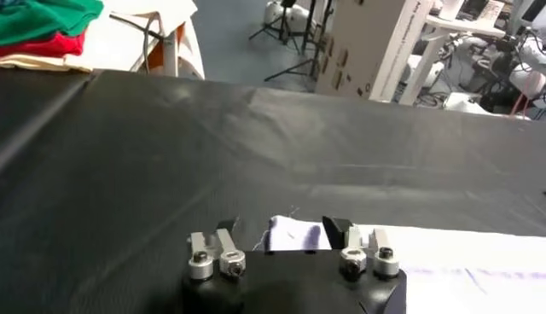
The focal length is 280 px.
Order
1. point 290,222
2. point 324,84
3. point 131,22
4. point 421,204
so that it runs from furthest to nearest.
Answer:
point 324,84 → point 131,22 → point 421,204 → point 290,222

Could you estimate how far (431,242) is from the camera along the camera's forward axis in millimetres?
245

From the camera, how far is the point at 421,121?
1.362 ft

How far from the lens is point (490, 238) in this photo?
26.1cm

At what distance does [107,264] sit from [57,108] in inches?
8.28

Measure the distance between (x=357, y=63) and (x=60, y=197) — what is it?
1.355m

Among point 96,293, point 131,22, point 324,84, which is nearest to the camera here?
point 96,293

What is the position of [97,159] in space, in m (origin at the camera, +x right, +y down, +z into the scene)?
(-0.163, 0.001, 0.257)

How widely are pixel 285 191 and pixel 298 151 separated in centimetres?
6.5

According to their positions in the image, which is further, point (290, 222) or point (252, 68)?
point (252, 68)

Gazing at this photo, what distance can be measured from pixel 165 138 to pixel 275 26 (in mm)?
3498

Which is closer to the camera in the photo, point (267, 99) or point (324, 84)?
point (267, 99)

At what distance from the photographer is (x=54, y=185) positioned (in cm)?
22.8

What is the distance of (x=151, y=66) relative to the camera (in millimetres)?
925

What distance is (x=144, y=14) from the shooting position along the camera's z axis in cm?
57.5

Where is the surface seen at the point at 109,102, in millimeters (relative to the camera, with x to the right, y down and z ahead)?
(-192, -64, 326)

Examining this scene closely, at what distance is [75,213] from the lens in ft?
0.694

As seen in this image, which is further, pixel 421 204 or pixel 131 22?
pixel 131 22

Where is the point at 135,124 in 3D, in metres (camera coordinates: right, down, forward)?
(-0.151, -0.037, 0.305)

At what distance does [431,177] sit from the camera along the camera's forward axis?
31.9 centimetres

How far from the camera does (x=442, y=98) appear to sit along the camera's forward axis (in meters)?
2.519

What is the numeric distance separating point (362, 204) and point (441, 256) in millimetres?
77

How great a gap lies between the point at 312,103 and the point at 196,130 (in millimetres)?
173
